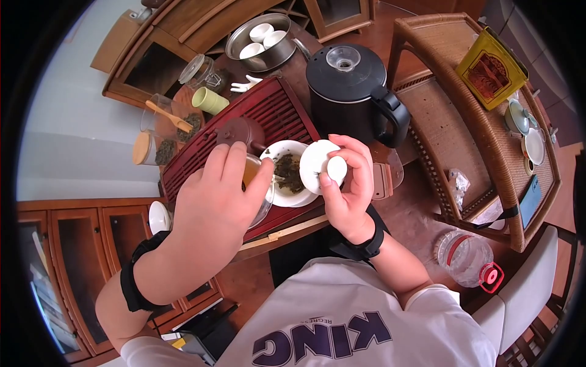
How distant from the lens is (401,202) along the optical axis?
2.813ft

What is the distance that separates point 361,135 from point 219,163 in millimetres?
231

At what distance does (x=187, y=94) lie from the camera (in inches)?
17.82

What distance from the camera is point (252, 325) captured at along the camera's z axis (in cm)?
24.5

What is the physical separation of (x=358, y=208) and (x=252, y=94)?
0.298 meters

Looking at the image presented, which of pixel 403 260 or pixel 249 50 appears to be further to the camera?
pixel 249 50

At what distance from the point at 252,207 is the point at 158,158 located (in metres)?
0.499

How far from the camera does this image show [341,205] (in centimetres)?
22.4

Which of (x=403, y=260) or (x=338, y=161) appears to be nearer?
(x=338, y=161)

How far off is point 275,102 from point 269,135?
67 mm

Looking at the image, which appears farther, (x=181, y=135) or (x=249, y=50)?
(x=181, y=135)

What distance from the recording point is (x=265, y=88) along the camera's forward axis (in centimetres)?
32.2

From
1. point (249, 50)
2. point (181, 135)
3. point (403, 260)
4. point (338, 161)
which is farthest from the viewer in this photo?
point (181, 135)

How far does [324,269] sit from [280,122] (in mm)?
304

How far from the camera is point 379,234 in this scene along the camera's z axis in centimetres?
27.1

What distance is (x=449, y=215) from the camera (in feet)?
2.117

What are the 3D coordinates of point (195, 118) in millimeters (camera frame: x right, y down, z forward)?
(-291, -215, 420)

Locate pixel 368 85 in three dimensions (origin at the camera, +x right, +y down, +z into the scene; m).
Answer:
(0.080, -0.134, 0.184)

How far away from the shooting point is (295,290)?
334mm

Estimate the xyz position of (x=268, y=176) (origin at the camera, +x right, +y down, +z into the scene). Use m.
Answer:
(-0.035, -0.022, 0.196)

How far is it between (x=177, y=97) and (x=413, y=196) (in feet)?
3.618

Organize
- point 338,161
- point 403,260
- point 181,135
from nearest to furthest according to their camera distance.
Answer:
1. point 338,161
2. point 403,260
3. point 181,135

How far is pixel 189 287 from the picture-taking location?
0.138 m
